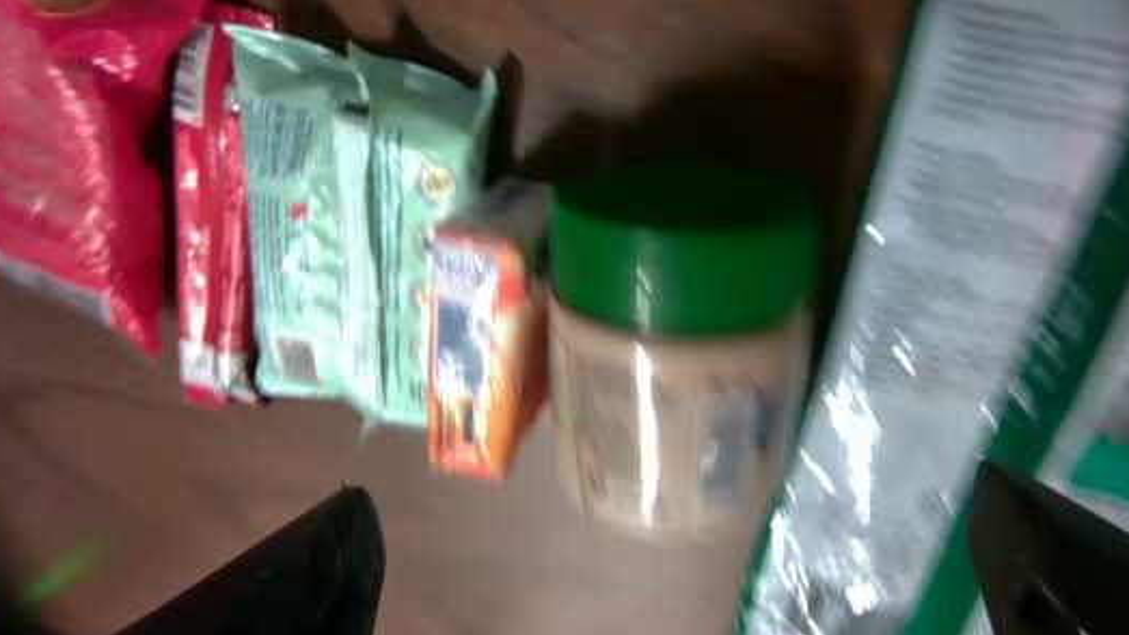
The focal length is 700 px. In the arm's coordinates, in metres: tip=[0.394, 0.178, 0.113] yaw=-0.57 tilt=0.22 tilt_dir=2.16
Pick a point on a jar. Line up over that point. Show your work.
Jar: at (685, 240)
Going straight down, the gripper lands at: (715, 344)
Offset right in the image ≈ -0.007 m
Offset up in the image ≈ 0.023 m
Image right, in the arm's axes = (cos(yaw), sin(yaw)) = (cos(-0.57), sin(-0.57)) = (0.842, -0.540)
Image up, in the arm's axes = (-sin(yaw), cos(yaw)) = (0.540, 0.842)
Move = offset right × image right + offset up × image up = -0.007 × (0.842, -0.540) + 0.023 × (0.540, 0.842) = (0.007, 0.023) m
New position = tip + move = (0.394, 0.178) + (0.007, 0.023) = (0.401, 0.201) m
Distance to move = √(0.007² + 0.023²) = 0.024 m
Lined up to begin with (within 0.02 m)? 0.024 ≥ 0.02, so no
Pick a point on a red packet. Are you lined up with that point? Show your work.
Red packet: at (210, 158)
Going straight down, the gripper lands at: (715, 344)
Offset right in the image ≈ -0.176 m
Offset up in the image ≈ 0.024 m
Image right, in the arm's axes = (cos(yaw), sin(yaw)) = (cos(-0.57), sin(-0.57)) = (0.842, -0.540)
Image up, in the arm's axes = (-sin(yaw), cos(yaw)) = (0.540, 0.842)
Move = offset right × image right + offset up × image up = -0.176 × (0.842, -0.540) + 0.024 × (0.540, 0.842) = (-0.135, 0.115) m
New position = tip + move = (0.394, 0.178) + (-0.135, 0.115) = (0.259, 0.293) m
Distance to move = √((-0.135)² + 0.115²) = 0.177 m
Lined up (within 0.02 m)? 0.177 ≥ 0.02, so no
